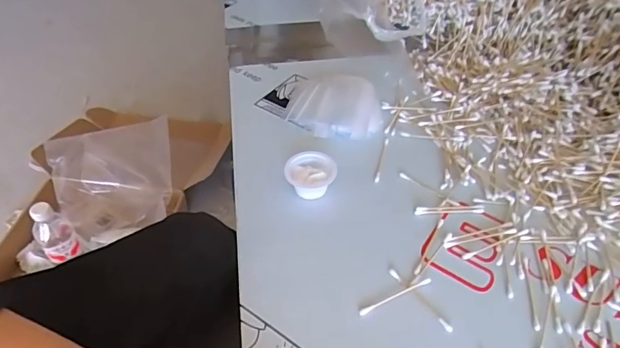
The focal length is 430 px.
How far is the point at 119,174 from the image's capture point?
0.980 metres

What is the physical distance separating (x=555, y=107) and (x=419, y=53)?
20.6cm

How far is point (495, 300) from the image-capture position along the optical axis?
0.387m

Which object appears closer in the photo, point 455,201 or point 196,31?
point 455,201

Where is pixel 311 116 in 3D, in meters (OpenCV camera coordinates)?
(0.002, -0.069, 0.522)

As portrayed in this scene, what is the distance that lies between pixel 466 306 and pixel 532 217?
0.421 feet

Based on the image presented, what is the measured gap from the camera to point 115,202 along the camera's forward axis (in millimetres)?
979

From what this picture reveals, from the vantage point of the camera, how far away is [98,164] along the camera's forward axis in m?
0.982

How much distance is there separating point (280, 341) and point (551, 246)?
0.275m

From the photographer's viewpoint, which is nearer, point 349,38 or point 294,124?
point 294,124

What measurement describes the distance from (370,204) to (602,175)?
0.829ft

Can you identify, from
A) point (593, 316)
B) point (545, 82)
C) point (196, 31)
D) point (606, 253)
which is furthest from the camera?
point (196, 31)

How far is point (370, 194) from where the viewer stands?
46.7 centimetres

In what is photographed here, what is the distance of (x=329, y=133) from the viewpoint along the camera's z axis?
1.712ft

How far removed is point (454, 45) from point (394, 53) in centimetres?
8.6

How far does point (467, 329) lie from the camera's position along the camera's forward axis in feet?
1.205

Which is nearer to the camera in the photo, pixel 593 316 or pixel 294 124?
pixel 593 316

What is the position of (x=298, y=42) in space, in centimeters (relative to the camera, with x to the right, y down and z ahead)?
(-1.8, -21.0, 69.2)

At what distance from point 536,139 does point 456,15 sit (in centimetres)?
21.9

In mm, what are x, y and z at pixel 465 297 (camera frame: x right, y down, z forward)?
(140, 111, 389)

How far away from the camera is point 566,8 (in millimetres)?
593

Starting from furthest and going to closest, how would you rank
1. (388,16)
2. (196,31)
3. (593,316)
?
(196,31), (388,16), (593,316)

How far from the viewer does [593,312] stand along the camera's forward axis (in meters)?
0.377
